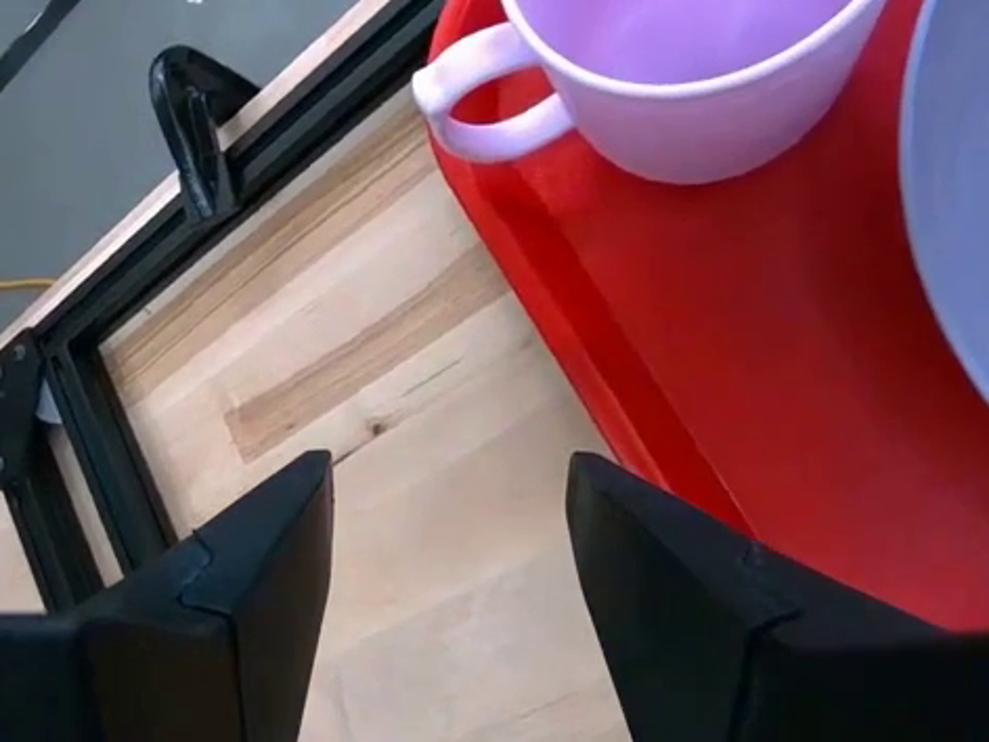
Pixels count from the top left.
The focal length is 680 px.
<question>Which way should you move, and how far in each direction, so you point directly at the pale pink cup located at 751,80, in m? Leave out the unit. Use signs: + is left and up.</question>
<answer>[-0.061, 0.064]</answer>
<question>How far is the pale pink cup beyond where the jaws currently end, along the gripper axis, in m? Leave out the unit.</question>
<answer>0.053</answer>
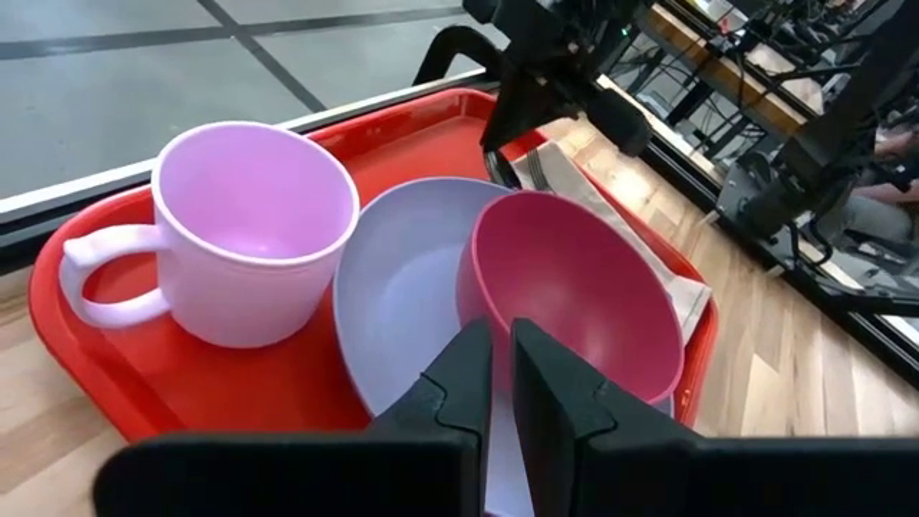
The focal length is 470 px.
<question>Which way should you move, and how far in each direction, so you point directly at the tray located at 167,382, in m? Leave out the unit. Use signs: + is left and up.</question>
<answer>[0.157, -0.078]</answer>
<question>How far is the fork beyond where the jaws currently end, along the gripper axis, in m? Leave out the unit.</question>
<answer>0.391</answer>
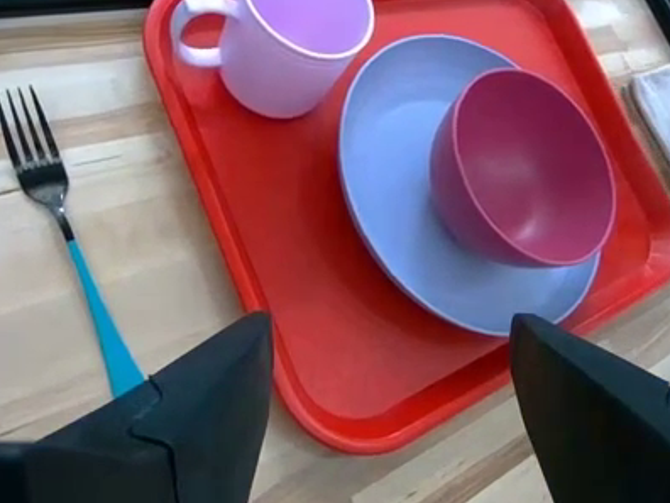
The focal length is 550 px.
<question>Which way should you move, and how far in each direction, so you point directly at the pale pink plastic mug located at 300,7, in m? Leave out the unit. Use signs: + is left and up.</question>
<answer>[0.046, 0.082]</answer>
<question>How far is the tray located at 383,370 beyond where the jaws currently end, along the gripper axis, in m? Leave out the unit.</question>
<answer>0.236</answer>
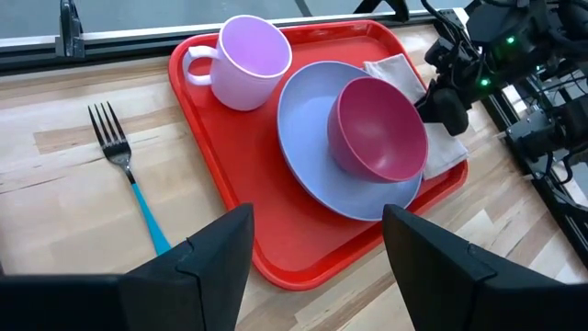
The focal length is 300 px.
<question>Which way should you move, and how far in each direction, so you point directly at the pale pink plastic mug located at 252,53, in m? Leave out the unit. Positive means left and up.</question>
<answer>[0.068, 0.063]</answer>
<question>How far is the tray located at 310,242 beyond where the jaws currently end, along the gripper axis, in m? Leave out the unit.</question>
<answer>0.234</answer>
